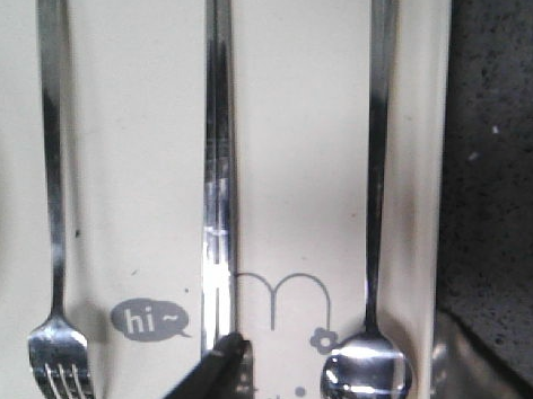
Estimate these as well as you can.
Q: To crop this photo so the silver fork at (57,345) stays in but the thin spoon handle at (387,26) is cut off, which side should I trim from, left or right?
A: right
Q: A point one quarter of the way from the silver fork at (57,345) toward the thin spoon handle at (387,26) lies on which side of the silver fork at (57,345), right or left?
A: right
Q: Starting from the middle of the photo, should the arm slide left or right to touch the fork handle at (49,71)?
A: left
Q: Going from the top of the image toward the bottom, which do you get to later: the silver fork at (57,345) or the thin spoon handle at (387,26)?
A: the silver fork
Q: If the robot turns its camera a little to the right, does the fork handle at (49,71) move toward the middle of the view?
A: no
